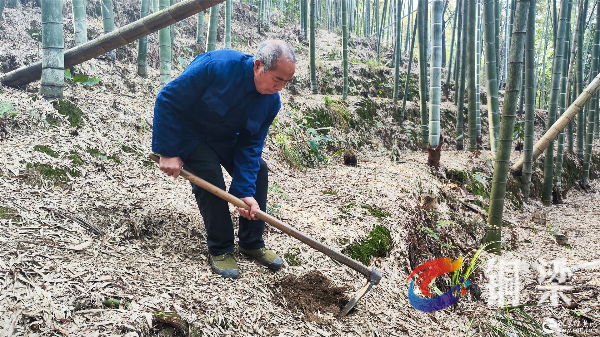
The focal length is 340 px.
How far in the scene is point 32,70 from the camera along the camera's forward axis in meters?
2.98

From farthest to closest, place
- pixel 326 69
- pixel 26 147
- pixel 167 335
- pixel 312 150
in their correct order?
1. pixel 326 69
2. pixel 312 150
3. pixel 26 147
4. pixel 167 335

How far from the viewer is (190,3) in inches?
105

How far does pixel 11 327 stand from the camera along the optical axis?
3.98 feet

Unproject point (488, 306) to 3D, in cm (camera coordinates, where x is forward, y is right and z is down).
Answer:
(255, 142, 104)

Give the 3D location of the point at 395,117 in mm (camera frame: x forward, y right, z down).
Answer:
(7727, 2178, -1155)

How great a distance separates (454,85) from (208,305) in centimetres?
1106

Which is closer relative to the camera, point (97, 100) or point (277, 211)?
point (277, 211)

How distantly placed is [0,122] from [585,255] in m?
5.34

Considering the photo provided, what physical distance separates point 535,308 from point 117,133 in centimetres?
363

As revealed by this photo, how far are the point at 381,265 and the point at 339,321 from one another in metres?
0.73

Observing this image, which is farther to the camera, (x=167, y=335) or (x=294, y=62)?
(x=294, y=62)

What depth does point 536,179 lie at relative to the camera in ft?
20.8

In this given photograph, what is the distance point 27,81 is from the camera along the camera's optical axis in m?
3.04

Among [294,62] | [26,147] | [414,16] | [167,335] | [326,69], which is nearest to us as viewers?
[167,335]

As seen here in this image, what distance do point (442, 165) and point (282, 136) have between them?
8.55 feet

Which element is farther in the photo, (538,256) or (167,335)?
(538,256)

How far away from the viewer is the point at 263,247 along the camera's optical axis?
2.29 m

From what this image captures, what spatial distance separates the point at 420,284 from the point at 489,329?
528mm

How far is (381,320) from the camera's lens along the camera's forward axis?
209 cm

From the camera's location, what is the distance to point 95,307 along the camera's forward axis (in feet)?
4.78

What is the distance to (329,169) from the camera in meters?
4.64

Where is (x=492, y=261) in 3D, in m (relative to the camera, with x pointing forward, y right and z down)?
(3.22, 1.82, 0.88)
